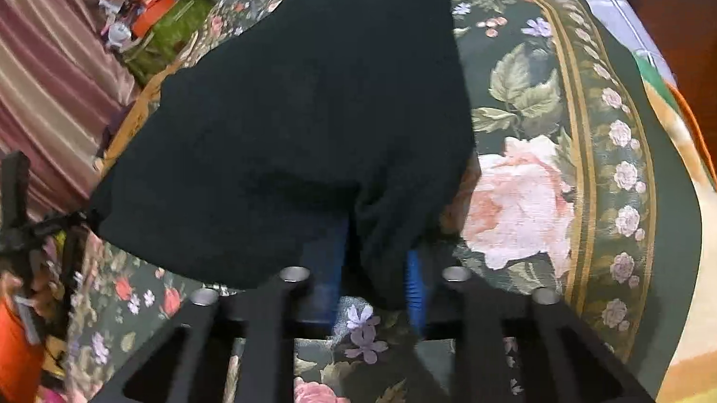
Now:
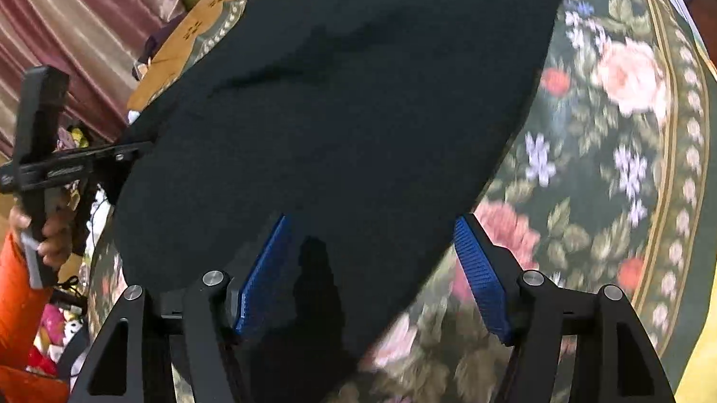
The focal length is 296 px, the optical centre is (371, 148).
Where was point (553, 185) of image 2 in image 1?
[377, 372]
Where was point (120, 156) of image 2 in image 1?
moved
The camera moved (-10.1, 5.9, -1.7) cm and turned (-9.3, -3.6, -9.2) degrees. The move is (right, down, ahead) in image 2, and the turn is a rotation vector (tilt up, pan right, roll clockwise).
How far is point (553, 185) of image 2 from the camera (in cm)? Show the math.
Match in image 1: (377, 372)
Lens distortion: too large to triangulate
Depth ≈ 13.3 cm
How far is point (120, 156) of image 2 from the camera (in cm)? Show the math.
Match in image 1: it moved, so can't triangulate
Depth ≈ 19.0 cm
